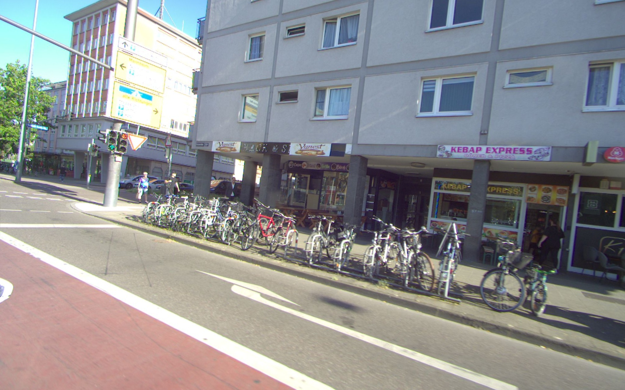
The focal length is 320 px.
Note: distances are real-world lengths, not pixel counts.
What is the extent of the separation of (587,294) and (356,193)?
7.13 meters

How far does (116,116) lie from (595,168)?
17.0 meters

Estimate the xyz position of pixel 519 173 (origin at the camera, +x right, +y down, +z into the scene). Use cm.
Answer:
(734, -104, 1150)

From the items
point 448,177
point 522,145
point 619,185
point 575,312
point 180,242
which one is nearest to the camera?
point 575,312

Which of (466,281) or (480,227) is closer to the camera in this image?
(466,281)

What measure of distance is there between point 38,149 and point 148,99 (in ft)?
247

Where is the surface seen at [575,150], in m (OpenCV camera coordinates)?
(7.07, -1.38, 8.69)

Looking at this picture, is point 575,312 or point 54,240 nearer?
point 575,312

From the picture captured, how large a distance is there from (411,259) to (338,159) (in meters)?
8.92

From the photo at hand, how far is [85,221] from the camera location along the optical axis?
9888 millimetres

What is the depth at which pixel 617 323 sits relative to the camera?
17.9 ft

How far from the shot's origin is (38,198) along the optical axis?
1408cm

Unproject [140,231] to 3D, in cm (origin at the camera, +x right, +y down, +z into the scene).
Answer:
(-514, 78, 949)

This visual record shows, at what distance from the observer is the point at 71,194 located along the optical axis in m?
18.0

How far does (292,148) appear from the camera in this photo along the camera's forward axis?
44.9ft

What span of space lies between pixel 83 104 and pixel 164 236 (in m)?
47.4

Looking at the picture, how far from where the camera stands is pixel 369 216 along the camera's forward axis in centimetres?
1507

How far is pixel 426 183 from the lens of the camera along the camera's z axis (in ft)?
54.9

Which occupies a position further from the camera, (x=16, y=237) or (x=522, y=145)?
(x=522, y=145)

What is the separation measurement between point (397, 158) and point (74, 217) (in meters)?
10.9

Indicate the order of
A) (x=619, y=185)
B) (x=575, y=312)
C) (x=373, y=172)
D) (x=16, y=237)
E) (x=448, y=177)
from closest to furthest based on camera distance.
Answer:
(x=575, y=312) < (x=16, y=237) < (x=619, y=185) < (x=448, y=177) < (x=373, y=172)

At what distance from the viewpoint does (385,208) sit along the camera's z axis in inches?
629

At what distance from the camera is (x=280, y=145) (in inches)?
556
